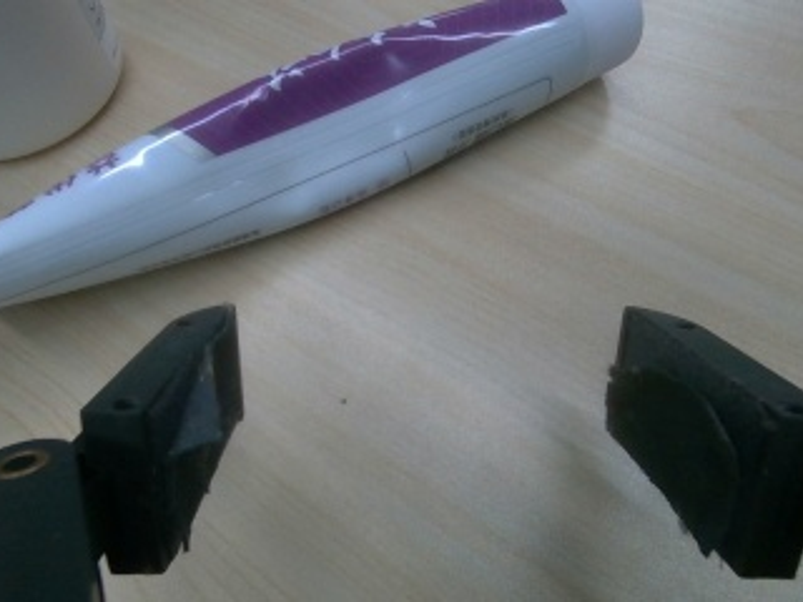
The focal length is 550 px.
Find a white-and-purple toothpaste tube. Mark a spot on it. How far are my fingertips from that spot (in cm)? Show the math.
Where the fingertips would meet: pixel (418, 332), depth ≈ 11.2 cm
White-and-purple toothpaste tube: pixel (342, 124), depth ≈ 13.8 cm
Forward = object depth − fingertip depth = 13.8 − 11.2 = 2.6 cm
Right of the fingertips ≈ -1.7 cm
Down from the fingertips ≈ -5.1 cm
Total distance = √(forward² + right² + down²) = √(2.6² + (-1.7)² + (-5.1)²) = 6.0 cm
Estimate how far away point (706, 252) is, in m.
0.140
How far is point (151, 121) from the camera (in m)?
0.176
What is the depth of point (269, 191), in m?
0.137
